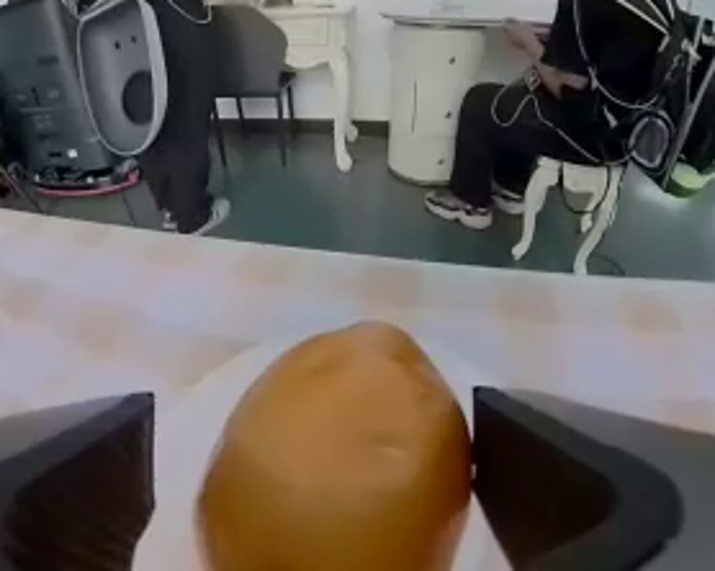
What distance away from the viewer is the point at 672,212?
1605 millimetres

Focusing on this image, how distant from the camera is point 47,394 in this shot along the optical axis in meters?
0.155

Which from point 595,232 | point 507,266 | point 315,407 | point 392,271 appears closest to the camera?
point 315,407

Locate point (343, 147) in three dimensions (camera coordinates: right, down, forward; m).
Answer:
(-0.065, -0.671, 1.810)

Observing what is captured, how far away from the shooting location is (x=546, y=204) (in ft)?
5.393

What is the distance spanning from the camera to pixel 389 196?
5.505 feet

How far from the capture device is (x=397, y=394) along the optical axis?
8.5cm

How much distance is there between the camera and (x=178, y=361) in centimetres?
17.6

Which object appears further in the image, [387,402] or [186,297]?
[186,297]

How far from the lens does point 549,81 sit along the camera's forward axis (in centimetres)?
94.4

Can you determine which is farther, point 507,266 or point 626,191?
point 626,191

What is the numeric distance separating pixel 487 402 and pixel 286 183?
5.801ft

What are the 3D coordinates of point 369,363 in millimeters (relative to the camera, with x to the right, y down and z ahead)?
(3, 18, 90)

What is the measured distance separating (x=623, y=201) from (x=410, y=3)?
1.450 meters

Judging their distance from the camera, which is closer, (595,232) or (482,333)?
(482,333)

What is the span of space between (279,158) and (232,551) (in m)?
2.028

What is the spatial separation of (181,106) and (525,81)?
43.32 inches

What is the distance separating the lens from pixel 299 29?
4.715 ft

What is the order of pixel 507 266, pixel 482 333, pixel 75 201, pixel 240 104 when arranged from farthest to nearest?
pixel 240 104 > pixel 75 201 > pixel 507 266 > pixel 482 333

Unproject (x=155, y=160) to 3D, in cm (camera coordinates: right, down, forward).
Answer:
(-70.4, -41.8, 119.2)

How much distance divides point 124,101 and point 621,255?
1.858m

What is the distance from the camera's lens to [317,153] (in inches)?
77.62

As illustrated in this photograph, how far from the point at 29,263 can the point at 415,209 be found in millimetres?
1510
